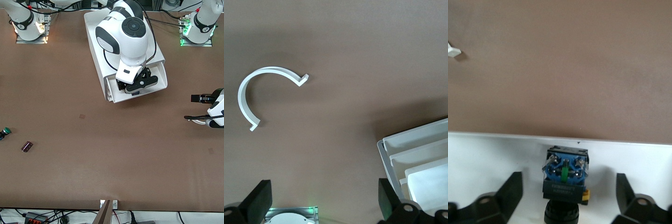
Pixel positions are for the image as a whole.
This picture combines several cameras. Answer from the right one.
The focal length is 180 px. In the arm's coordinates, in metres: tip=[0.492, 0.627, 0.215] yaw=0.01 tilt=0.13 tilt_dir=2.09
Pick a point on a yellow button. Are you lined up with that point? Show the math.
Yellow button: pixel (566, 180)
Spot straight below the gripper: (570, 178)
Offset right in the image ≈ -0.001 m
Offset up in the image ≈ 0.005 m
Image right, in the arm's axes = (cos(yaw), sin(yaw)) = (cos(0.01), sin(0.01)) = (1.000, 0.010)
Image up, in the arm's axes = (-sin(yaw), cos(yaw)) = (-0.010, 1.000)
Move = offset right · image right + offset up · image up = -0.001 · (1.000, 0.010) + 0.005 · (-0.010, 1.000) = (-0.001, 0.005) m
Goal = tip + move = (0.492, 0.627) + (-0.001, 0.005) = (0.491, 0.632) m
Length of the move = √((-0.001)² + 0.005²) = 0.005 m
Lined up (within 0.02 m)? 0.005 < 0.02, so yes
